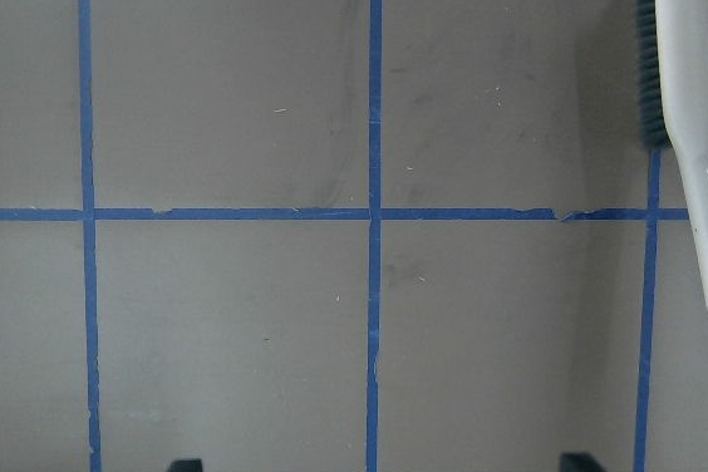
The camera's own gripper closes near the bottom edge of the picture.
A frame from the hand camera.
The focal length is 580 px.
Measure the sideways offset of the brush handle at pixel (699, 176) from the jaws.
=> Right 25.9 centimetres
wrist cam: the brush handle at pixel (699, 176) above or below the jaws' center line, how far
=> Up 9.2 centimetres
